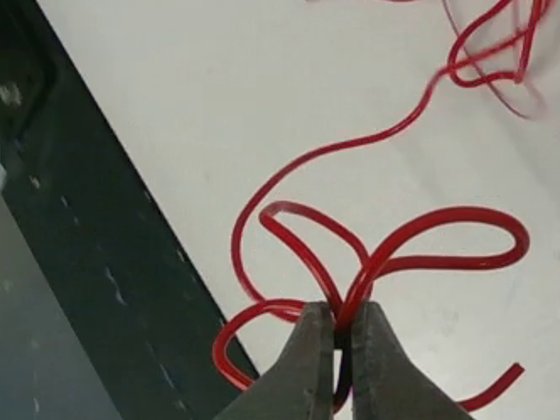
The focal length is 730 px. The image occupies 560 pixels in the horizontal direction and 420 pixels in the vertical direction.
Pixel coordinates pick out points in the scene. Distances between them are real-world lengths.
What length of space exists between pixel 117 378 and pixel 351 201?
227mm

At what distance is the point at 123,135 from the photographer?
414 mm

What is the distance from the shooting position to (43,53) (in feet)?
1.50

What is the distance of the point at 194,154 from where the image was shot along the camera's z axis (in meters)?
0.38

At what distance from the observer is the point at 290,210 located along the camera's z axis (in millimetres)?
326

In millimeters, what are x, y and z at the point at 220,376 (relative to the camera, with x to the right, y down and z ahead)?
(-31, 90, 395)

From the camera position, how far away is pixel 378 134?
29.7 cm

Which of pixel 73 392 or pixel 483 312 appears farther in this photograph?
pixel 73 392

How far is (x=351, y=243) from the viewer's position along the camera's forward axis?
12.38 inches

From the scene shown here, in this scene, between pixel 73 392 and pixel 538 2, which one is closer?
pixel 538 2

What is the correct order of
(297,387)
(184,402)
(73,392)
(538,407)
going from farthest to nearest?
(73,392), (184,402), (538,407), (297,387)

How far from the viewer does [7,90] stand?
1.552 ft

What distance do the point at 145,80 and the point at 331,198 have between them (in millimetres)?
134

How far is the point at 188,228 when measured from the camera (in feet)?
1.28

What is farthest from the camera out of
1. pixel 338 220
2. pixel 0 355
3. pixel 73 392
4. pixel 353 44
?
pixel 0 355

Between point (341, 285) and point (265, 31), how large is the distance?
11.9 cm

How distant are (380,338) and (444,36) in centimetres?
18.1

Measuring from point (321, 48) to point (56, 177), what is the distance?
0.23 m

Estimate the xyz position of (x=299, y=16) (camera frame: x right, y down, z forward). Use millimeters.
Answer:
(9, -83, 315)

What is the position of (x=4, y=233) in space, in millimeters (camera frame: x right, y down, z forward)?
(-190, 17, 527)

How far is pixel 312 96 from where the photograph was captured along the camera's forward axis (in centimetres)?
31.8

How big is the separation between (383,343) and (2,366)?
1.691 feet

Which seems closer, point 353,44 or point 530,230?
point 530,230
